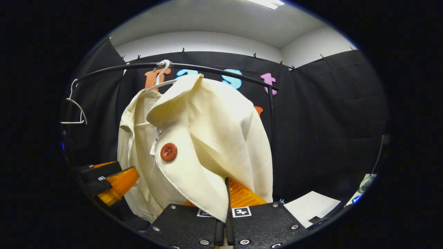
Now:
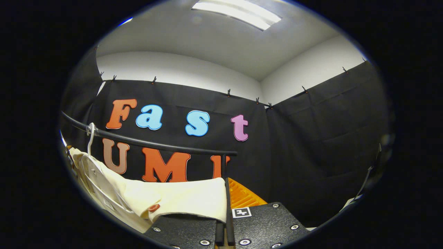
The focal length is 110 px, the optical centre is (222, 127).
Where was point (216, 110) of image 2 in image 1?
[246, 69]
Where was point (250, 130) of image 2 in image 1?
[278, 86]
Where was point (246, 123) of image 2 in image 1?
[274, 80]
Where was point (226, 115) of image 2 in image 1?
[256, 73]
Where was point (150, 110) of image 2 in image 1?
[185, 73]
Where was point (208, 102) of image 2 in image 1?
[238, 63]
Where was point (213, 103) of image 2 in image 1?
[242, 63]
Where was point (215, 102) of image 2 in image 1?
[244, 63]
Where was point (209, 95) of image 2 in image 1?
[237, 57]
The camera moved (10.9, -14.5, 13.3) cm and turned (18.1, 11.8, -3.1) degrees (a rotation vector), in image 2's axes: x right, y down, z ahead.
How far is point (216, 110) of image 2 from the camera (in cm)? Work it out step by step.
In image 1: (246, 69)
Lens distortion: too large to triangulate
Estimated depth ~ 99.1 cm
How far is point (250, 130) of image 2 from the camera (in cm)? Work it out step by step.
In image 1: (278, 86)
Lens distortion: too large to triangulate
Estimated depth ~ 104.9 cm
